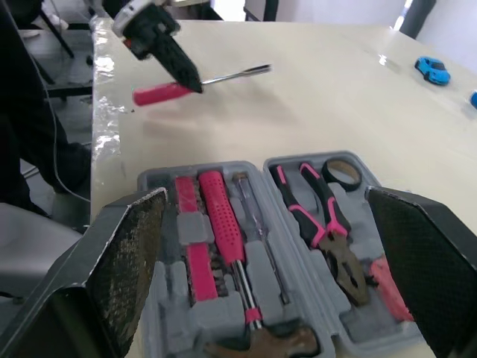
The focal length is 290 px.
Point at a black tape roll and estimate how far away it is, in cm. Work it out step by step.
Position in the image: (335, 164)
Endpoints: (323, 164), (360, 181)
Span in pixels = √((360 - 323)² + (181 - 164)²) = 41 px
Actual span ≈ 4.3 cm
Distance from the camera = focal length · actual span / span in pixels = 290 · 4.3 / 41 = 30.4 cm
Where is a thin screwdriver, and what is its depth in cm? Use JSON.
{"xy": [162, 92], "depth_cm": 35.6}
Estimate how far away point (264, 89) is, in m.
0.46
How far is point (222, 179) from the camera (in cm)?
29.2
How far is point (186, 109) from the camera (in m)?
0.40
